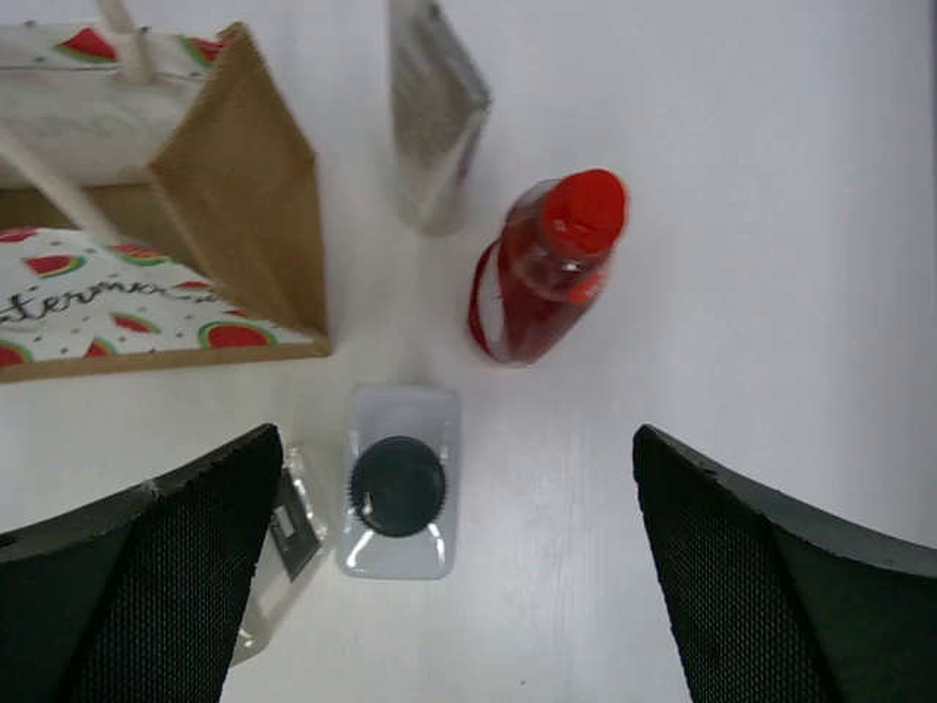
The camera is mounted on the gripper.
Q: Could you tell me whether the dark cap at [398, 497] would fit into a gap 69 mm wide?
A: Yes.
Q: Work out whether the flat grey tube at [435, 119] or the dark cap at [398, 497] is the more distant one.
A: The flat grey tube.
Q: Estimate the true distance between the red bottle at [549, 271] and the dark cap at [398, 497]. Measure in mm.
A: ~102 mm.
